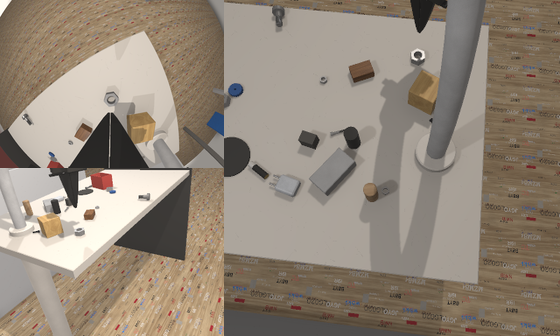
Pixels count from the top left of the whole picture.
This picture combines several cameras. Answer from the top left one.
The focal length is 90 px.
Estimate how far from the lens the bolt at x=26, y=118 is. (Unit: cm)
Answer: I'd say 21.0 cm.
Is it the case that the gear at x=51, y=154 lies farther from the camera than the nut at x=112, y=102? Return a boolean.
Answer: True
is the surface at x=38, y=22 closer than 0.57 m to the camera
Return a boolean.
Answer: False
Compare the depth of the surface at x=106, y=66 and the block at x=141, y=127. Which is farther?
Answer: It would be the surface at x=106, y=66.
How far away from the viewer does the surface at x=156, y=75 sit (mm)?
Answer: About 217 mm from the camera.
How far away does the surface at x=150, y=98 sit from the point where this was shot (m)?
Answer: Maybe 0.227 m.
